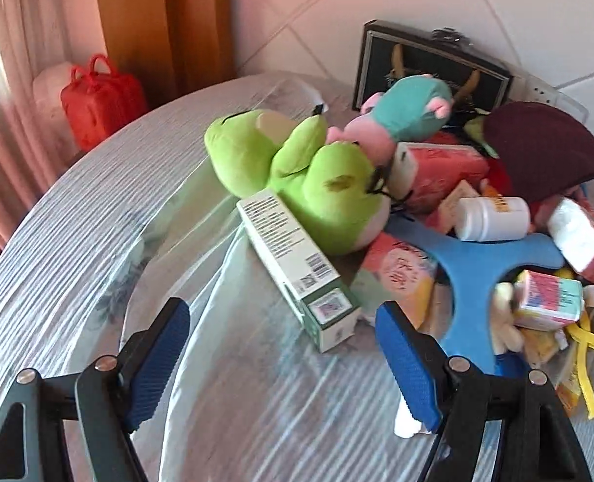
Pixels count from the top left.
how much farther is the point at (86, 339) compared to the point at (480, 346)
Reply in plain English. Close to 0.030m.
how far the point at (273, 207) from the point at (391, 0)
Reply in plain English. Estimated: 0.522m.
Measure the straight-line distance from the point at (480, 346) to the point at (220, 266). Reply in plain English. Looks like 0.244m.
